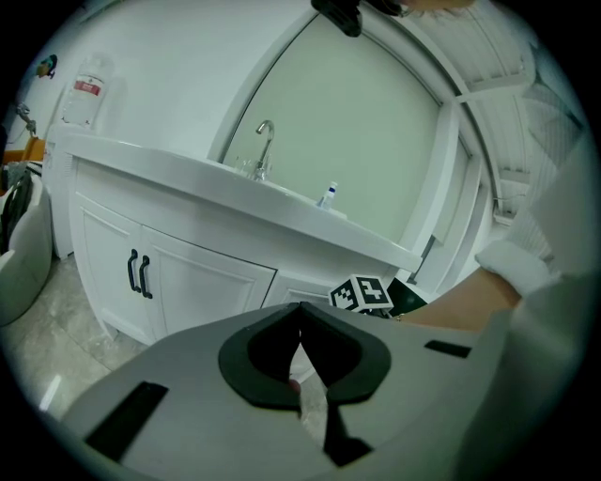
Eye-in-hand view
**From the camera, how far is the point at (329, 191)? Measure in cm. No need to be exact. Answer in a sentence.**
The point at (329, 191) sits about 64 centimeters away.

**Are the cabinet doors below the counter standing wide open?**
No, they're closed.

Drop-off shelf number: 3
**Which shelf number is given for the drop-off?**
Shelf 3

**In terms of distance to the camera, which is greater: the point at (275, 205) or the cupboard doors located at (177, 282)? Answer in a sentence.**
The cupboard doors located at (177, 282) is further.

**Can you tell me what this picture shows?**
A wide, round-edged view past a grey and black gripper shows a white counter with a curved metal faucet, white cabinets with black handles below it, and a person's arm on the right.

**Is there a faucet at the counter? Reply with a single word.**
Yes

